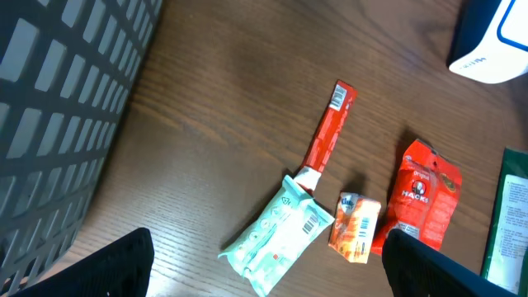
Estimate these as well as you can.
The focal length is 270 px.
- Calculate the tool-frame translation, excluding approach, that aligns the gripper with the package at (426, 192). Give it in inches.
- 7.9 in to the right, 4.9 in down
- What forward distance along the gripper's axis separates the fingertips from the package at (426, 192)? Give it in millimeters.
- Around 204 mm
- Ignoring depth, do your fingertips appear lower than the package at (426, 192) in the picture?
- Yes
